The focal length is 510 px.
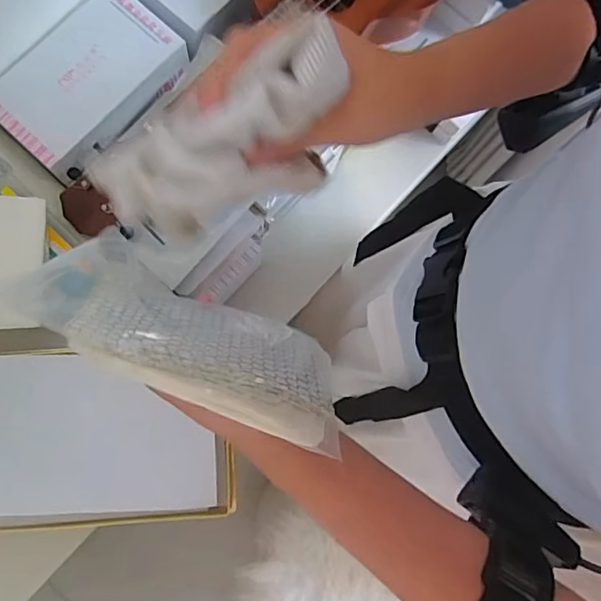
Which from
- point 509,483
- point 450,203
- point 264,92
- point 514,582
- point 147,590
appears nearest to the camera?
point 264,92

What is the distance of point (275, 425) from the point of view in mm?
286

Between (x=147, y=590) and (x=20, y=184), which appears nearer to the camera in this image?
(x=20, y=184)

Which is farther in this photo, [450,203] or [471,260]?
[450,203]

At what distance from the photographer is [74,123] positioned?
52.0 centimetres

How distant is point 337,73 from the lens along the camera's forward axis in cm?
21.4

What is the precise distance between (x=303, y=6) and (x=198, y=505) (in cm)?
51.7

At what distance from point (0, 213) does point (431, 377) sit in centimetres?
40.4

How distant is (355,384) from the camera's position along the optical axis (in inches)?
21.72

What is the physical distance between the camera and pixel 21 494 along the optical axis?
0.451m

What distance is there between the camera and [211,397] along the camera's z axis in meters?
0.286

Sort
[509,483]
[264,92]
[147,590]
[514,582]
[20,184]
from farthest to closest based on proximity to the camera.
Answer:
1. [147,590]
2. [20,184]
3. [509,483]
4. [514,582]
5. [264,92]

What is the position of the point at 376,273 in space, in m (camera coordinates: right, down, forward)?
(0.087, -0.032, 0.604)

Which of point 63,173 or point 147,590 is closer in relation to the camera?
point 63,173

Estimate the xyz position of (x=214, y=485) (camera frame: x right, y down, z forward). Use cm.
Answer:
(-8.1, 17.1, 47.9)

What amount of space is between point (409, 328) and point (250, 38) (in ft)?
0.850

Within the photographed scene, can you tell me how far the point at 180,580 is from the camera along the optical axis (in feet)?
4.633

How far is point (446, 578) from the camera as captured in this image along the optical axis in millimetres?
301

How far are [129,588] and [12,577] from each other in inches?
38.36

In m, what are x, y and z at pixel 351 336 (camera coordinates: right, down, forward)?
(0.066, 0.047, 0.680)

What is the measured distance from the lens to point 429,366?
400 millimetres

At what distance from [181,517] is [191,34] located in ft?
1.687

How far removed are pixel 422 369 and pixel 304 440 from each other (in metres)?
0.150
